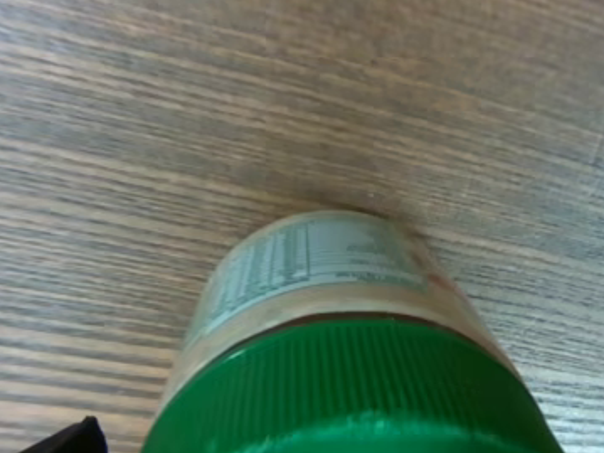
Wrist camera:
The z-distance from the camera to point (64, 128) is 0.13 metres.
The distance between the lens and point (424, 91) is 0.13 metres.
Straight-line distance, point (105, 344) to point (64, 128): 0.05 metres.
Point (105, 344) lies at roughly 0.15 metres from the camera.
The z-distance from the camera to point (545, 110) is 0.13 metres.
